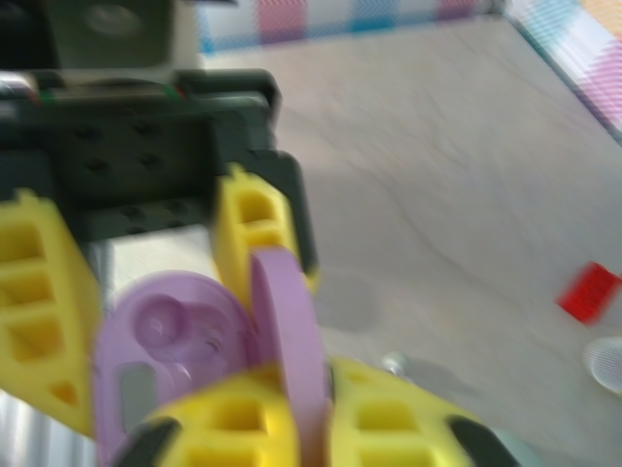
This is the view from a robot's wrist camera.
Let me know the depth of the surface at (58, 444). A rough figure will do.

14 inches.

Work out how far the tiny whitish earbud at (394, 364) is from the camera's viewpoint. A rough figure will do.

14 inches.

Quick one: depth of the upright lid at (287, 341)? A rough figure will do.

3 inches.

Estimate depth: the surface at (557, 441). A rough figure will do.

14 inches.

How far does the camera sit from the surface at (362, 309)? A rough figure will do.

16 inches.

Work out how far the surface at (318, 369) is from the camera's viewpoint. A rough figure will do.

3 inches.

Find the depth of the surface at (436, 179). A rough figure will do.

20 inches.

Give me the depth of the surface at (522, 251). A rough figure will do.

18 inches.

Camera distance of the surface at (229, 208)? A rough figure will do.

4 inches.

